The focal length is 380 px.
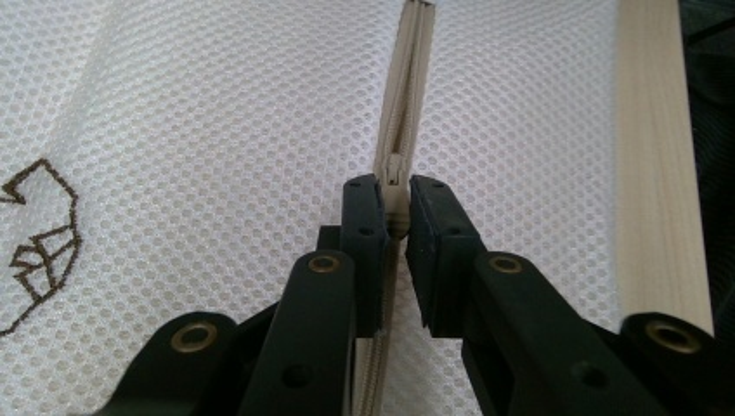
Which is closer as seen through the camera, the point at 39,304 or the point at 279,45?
the point at 39,304

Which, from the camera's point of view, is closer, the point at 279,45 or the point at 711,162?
the point at 279,45

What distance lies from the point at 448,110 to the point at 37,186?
0.471 feet

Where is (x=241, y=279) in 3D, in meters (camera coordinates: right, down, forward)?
(-0.040, 0.023, 0.119)

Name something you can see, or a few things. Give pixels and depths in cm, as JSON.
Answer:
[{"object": "closed zipper", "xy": [408, 85], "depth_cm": 14.3}, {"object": "logo", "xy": [40, 241], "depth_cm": 11.8}]

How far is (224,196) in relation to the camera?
0.417 feet

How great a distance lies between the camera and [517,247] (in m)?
0.129

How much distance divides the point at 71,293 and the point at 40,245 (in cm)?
2.0

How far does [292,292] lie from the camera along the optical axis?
65mm

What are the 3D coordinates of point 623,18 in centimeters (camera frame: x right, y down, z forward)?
(11.1, -8.3, 16.2)

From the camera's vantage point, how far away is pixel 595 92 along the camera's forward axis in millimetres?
150

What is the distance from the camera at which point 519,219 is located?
5.20 inches

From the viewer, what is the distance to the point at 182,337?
6.0cm

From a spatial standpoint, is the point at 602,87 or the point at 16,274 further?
the point at 602,87

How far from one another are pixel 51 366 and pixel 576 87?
0.671ft

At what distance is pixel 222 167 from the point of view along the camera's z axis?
12.9cm

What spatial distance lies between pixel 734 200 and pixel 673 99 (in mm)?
57

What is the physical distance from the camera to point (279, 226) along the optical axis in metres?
0.125
